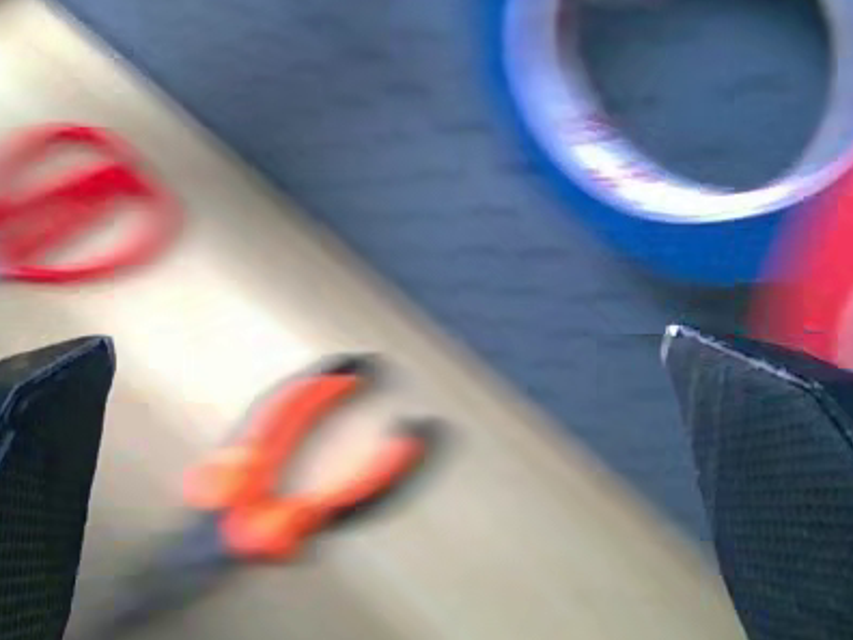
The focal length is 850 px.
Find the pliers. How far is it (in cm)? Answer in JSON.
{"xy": [246, 524], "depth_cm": 32.2}
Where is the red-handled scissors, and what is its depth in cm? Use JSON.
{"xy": [16, 223], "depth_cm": 38.8}
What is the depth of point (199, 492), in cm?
32.7
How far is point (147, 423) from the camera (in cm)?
34.1
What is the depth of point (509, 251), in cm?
33.4
